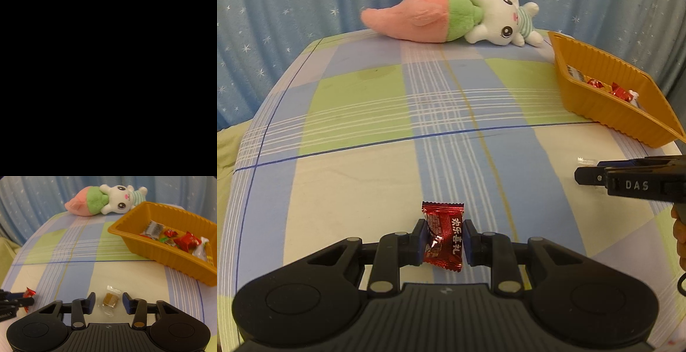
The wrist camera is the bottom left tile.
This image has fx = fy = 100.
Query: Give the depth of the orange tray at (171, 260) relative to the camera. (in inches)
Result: Maybe 6.2 inches.
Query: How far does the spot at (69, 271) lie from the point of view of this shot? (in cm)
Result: Maybe 22.6 centimetres.
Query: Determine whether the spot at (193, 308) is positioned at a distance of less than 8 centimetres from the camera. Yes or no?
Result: No
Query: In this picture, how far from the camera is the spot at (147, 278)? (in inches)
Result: The camera is 7.2 inches from the spot at (147, 278).
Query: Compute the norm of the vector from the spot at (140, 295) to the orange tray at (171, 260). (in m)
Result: Approximately 0.083 metres.
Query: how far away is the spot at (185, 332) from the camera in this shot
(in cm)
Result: 3.9 centimetres.
